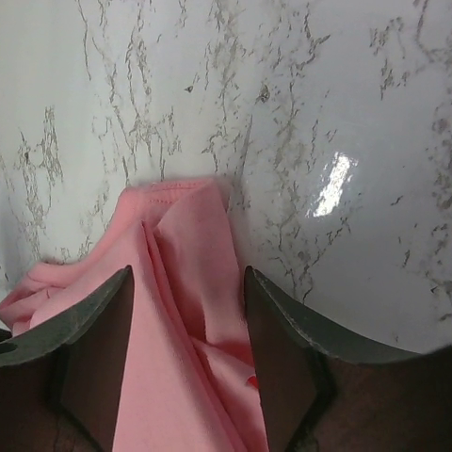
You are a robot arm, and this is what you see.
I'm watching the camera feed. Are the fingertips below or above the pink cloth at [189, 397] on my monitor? above
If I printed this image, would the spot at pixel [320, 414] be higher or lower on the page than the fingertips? lower
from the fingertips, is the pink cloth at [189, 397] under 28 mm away no
